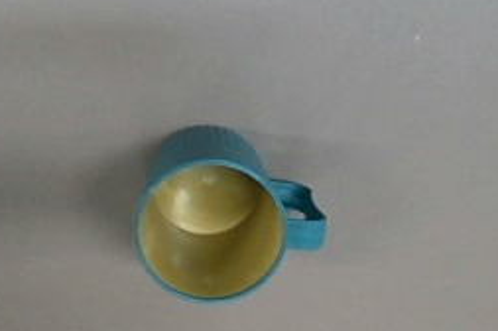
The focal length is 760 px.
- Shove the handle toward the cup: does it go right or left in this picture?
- left
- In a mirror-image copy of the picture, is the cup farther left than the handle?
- no
